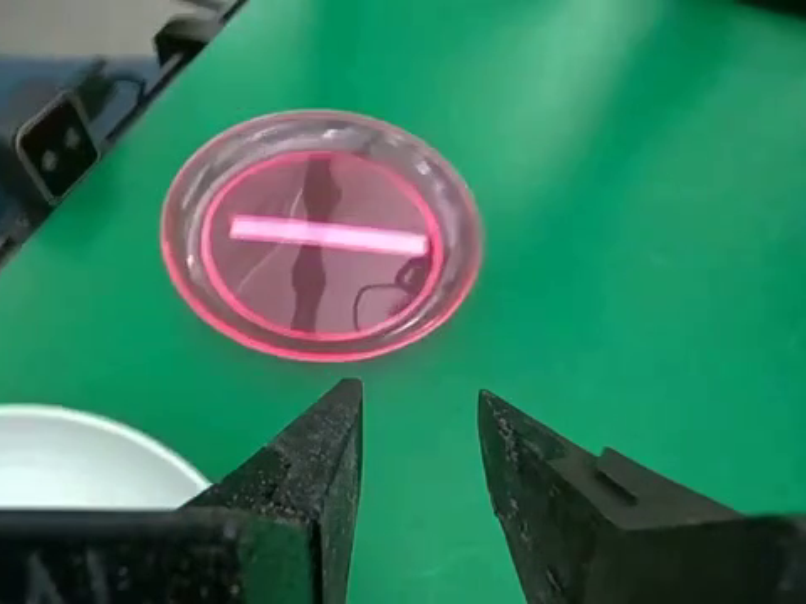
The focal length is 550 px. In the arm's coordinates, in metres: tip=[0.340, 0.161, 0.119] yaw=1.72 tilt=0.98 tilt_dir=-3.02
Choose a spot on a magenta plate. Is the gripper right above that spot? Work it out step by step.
Magenta plate: pixel (321, 234)
Where the gripper would land: (376, 540)
Error right in the image ≈ -0.027 m
Error up in the image ≈ 0.146 m
Image right, in the arm's axes = (cos(yaw), sin(yaw)) = (cos(1.72), sin(1.72)) = (-0.149, 0.989)
Image up, in the arm's axes = (-sin(yaw), cos(yaw)) = (-0.989, -0.149)
Move = error right × image right + error up × image up = -0.027 × (-0.149, 0.989) + 0.146 × (-0.989, -0.149) = (-0.140, -0.048) m
Goal = tip + move = (0.340, 0.161) + (-0.140, -0.048) = (0.200, 0.113) m
Distance to move = √((-0.140)² + (-0.048)²) = 0.148 m
Lined up (within 0.02 m)? 0.148 ≥ 0.02, so no
